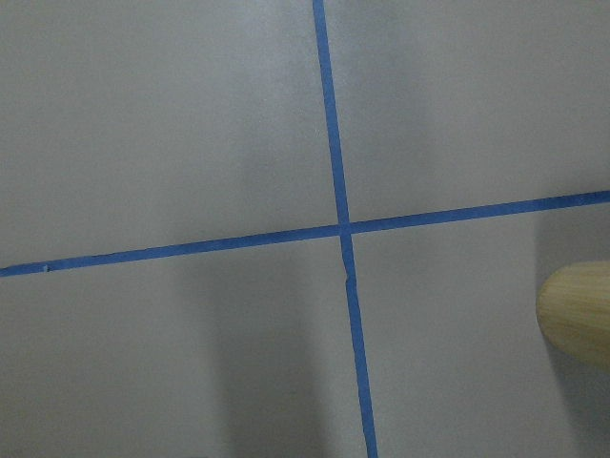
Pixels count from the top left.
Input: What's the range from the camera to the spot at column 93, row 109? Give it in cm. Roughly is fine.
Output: 42 cm.
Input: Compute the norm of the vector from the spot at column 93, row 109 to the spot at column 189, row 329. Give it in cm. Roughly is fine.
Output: 23 cm.
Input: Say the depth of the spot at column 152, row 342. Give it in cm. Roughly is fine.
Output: 40 cm.
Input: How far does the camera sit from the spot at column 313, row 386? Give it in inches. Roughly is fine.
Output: 15 in.
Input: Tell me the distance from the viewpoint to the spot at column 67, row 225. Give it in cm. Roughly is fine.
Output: 42 cm.
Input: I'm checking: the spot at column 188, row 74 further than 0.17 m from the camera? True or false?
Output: True.
